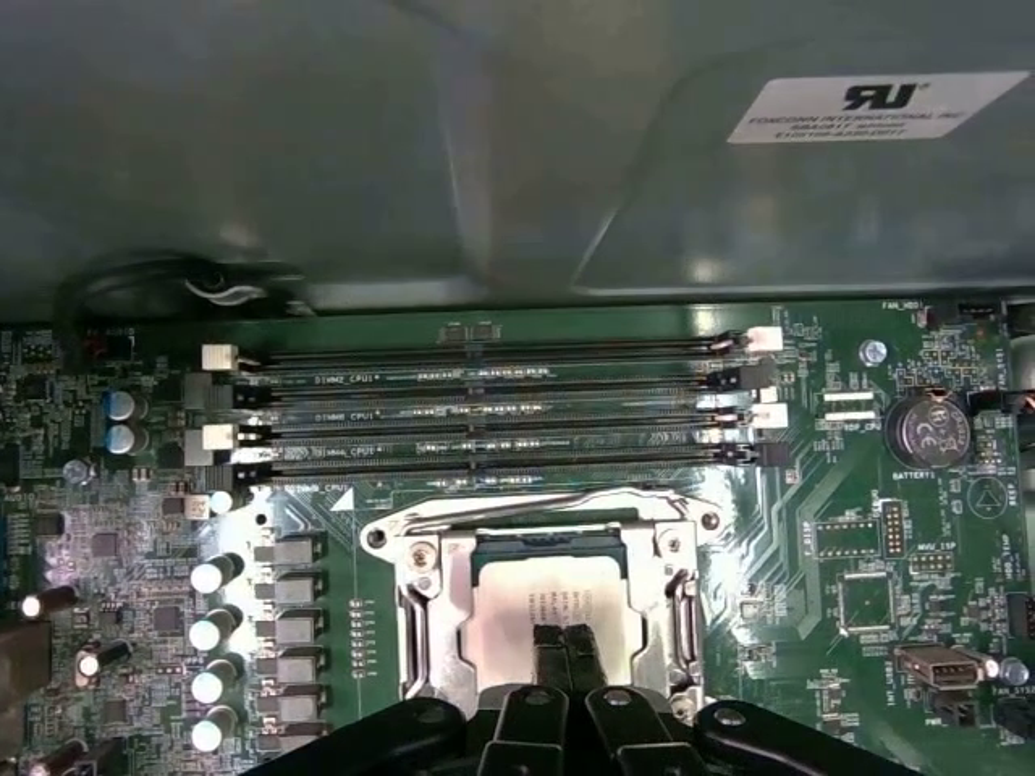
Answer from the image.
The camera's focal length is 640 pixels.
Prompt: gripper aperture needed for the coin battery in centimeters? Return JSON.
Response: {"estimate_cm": 2.3}

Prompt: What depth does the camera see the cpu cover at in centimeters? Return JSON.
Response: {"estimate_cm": 17.2}

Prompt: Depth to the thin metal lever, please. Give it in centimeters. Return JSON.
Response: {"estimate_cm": 17.6}

